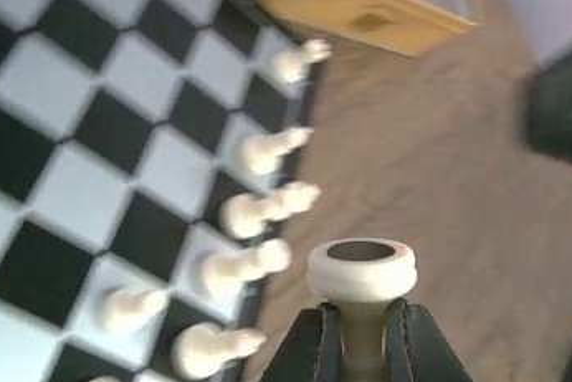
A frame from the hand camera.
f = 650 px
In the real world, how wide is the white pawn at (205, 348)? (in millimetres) Approx. 18 millimetres
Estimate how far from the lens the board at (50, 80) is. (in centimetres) Approx. 24.8 centimetres
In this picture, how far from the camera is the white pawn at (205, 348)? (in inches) Approx. 9.6 inches
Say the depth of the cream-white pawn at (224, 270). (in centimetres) Approx. 26.3 centimetres
